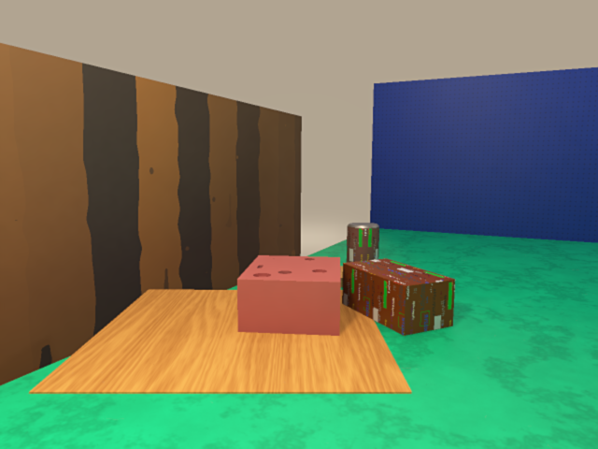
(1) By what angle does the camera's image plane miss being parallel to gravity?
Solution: 7 degrees
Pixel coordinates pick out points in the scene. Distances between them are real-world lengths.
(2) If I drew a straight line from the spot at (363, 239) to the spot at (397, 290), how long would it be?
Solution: 14 in
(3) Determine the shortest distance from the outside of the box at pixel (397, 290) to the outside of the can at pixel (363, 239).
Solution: 7 in
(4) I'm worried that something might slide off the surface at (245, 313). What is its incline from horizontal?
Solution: 90 degrees
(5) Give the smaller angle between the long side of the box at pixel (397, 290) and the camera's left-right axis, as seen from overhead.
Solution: 64 degrees
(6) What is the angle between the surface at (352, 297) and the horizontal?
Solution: 90 degrees
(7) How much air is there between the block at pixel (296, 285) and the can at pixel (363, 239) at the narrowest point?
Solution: 9 in
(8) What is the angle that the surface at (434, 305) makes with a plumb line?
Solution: 0 degrees
